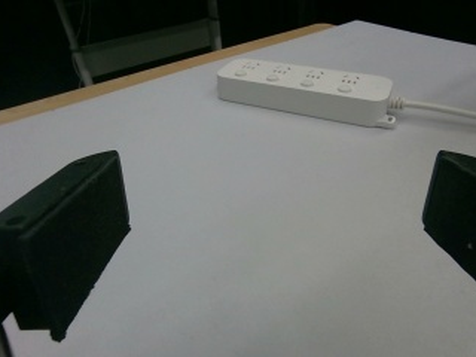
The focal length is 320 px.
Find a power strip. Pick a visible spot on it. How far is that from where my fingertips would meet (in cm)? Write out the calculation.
Where the fingertips would meet: at (282, 197), depth: about 11.2 cm
Power strip: at (336, 95), depth: about 33.9 cm
Forward = object depth - fingertip depth = 33.9 - 11.2 = 22.7 cm
Right of the fingertips: about 8.0 cm
Down from the fingertips: about -9.3 cm
Total distance = sqrt(forward^2 + right^2 + down^2) = sqrt(22.7^2 + 8.0^2 + (-9.3)^2) = 25.8 cm
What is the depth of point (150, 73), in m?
0.519
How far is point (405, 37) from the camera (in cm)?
59.3
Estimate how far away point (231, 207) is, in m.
0.256
